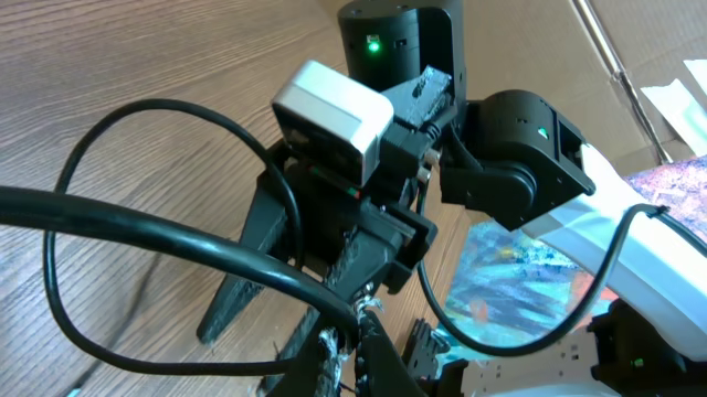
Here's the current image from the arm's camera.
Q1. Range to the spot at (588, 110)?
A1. about 73.8 centimetres

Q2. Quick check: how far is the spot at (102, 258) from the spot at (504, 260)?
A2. about 98.6 centimetres

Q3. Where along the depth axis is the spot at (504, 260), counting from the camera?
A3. about 105.5 centimetres

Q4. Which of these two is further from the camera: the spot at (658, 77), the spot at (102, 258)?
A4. the spot at (658, 77)

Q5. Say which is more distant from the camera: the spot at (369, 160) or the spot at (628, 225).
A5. the spot at (628, 225)

